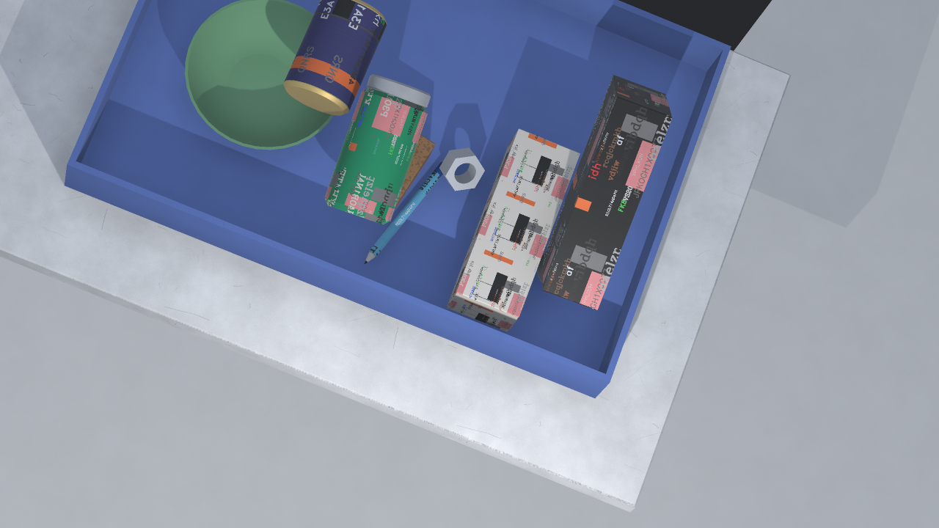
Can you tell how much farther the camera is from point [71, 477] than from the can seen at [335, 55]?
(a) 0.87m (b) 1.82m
a
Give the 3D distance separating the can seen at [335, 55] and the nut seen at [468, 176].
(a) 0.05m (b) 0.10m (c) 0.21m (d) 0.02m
c
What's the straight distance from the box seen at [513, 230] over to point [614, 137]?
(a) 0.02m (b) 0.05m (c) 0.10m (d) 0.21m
d
